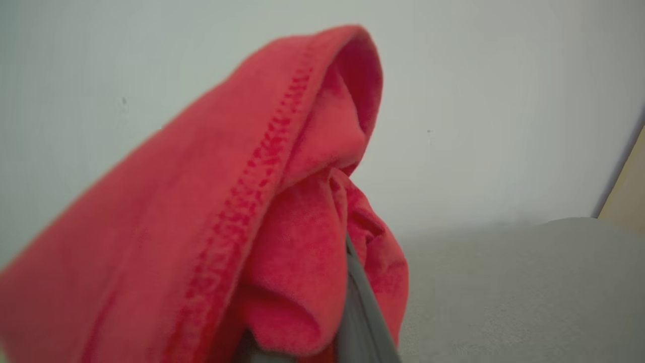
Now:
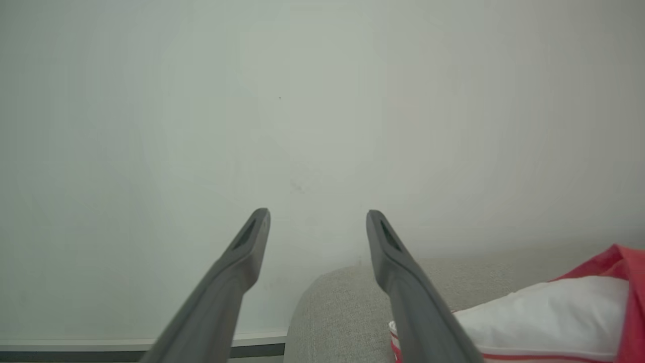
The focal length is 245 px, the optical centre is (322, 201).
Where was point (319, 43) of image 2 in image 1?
[182, 56]
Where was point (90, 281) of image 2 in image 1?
out of view
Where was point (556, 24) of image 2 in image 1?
[436, 43]
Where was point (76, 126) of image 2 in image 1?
out of view
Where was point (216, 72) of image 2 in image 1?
[63, 87]
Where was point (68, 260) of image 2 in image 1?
out of view
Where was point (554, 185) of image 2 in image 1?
[440, 194]
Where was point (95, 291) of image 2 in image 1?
out of view
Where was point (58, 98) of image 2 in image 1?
out of view
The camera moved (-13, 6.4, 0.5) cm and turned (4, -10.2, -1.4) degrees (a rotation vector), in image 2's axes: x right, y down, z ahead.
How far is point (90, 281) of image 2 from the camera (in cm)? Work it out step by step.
In image 1: out of view, so can't triangulate
Depth by eye: about 50.3 cm
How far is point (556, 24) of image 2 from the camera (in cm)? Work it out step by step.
In image 1: (436, 43)
Lens distortion: too large to triangulate
Depth by eye: about 40.4 cm
